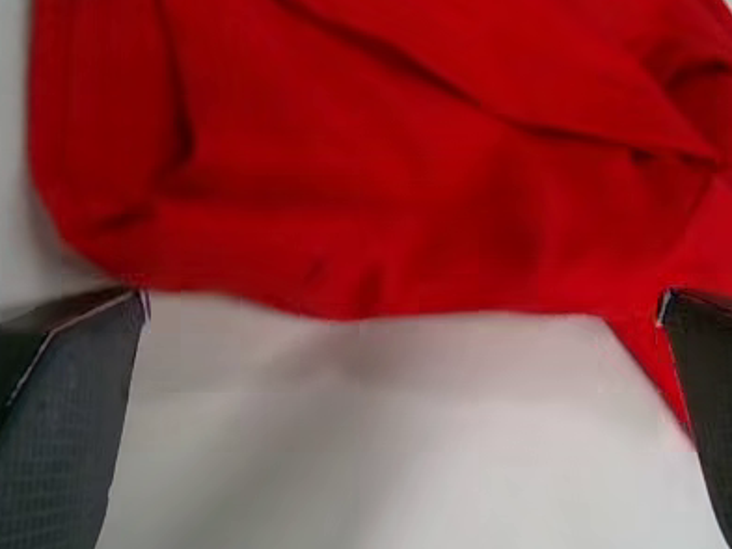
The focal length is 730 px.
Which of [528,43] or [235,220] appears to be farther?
[528,43]

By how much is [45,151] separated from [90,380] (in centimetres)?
3.7

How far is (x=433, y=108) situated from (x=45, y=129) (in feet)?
0.248

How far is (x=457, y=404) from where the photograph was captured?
0.139 metres

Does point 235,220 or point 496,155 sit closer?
point 235,220

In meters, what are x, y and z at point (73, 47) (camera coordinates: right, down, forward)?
(-0.042, -0.033, 0.105)

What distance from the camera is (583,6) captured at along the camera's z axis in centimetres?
22.0

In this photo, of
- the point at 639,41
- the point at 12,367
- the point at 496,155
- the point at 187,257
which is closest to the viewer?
the point at 12,367

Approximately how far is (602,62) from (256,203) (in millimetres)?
129

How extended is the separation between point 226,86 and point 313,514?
0.067m

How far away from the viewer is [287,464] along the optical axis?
11.1 cm

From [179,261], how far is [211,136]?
2.0 cm

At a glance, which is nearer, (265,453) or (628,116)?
(265,453)

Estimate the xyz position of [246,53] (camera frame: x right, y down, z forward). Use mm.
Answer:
(-19, -35, 117)

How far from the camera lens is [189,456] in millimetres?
100

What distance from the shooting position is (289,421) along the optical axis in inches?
4.46

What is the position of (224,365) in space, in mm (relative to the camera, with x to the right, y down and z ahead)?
(-21, 13, 107)

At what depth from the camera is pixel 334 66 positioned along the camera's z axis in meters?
0.132

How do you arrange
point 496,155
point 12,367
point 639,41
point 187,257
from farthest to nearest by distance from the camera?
point 639,41
point 496,155
point 187,257
point 12,367

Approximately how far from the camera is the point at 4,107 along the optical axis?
0.098 m

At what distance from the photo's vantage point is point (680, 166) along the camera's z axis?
196mm

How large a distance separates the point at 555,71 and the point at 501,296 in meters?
0.073

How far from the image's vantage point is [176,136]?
0.108 meters
